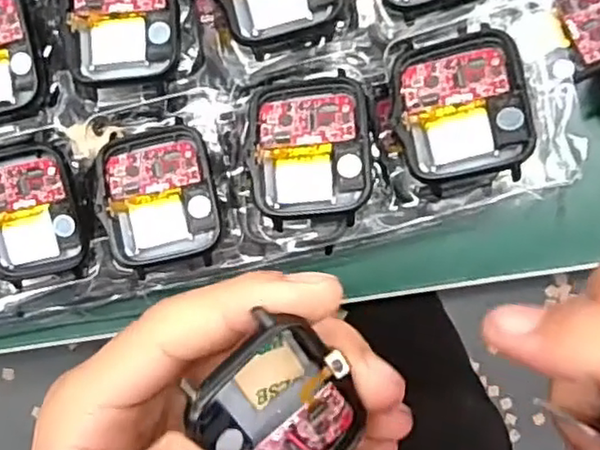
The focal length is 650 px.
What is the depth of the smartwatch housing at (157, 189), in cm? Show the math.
Edge pixels: (139, 135), (168, 262)
Physical size ≈ 4.3 cm
Apparent size = √((168 - 139)² + (262 - 135)²) = 130 px
Depth = focal length · physical size / apparent size = 650 · 4.3 / 130 = 21.5 cm
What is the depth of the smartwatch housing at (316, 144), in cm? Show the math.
Edge pixels: (311, 79), (310, 219)
Physical size ≈ 4.4 cm
Apparent size = √((311 - 310)² + (219 - 79)²) = 140 px
Depth = focal length · physical size / apparent size = 650 · 4.4 / 140 = 20.4 cm
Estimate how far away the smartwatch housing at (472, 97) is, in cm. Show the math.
Edge pixels: (465, 36), (465, 178)
Physical size ≈ 4.3 cm
Apparent size = 178 - 36 = 142 px
Depth = focal length · physical size / apparent size = 650 · 4.3 / 142 = 19.7 cm
